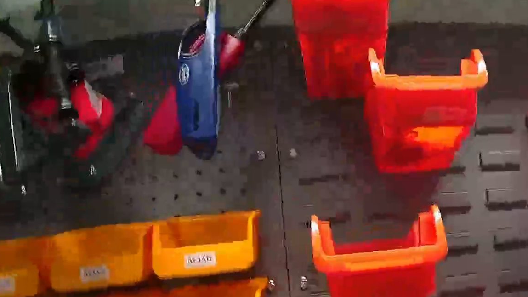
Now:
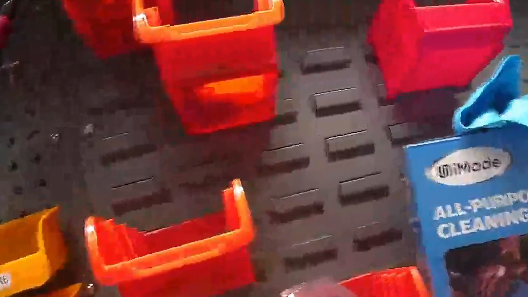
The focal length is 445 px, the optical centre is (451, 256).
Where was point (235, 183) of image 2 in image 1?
[434, 208]
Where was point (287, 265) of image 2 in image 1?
[440, 296]
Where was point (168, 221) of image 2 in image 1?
[348, 240]
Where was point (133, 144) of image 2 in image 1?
[328, 172]
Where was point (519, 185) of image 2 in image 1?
out of view
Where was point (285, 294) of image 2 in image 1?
out of view
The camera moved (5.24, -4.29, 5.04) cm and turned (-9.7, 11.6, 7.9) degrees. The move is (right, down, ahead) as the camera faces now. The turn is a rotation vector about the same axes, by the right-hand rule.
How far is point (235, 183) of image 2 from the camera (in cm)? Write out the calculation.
Match in image 1: (434, 208)
Lens distortion: too large to triangulate
Estimated depth ≈ 29.8 cm
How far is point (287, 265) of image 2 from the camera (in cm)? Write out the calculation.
Match in image 1: (440, 296)
Lens distortion: small
Without the rotation = (440, 296) rotated by (9.7, -11.6, -7.9) degrees = (349, 228)
Parallax in x = 349 − 287 = 62 px
Pixels from centre = 349 − 451 = -102 px
Depth = (focal length × move right − pixels from centre × move ahead) / parallax = (445 × 5.24 − (-102) × 5.04) / 62 = (2331.8 − (-514.08)) / 62 = 2845.88 / 62 = 45.9 cm
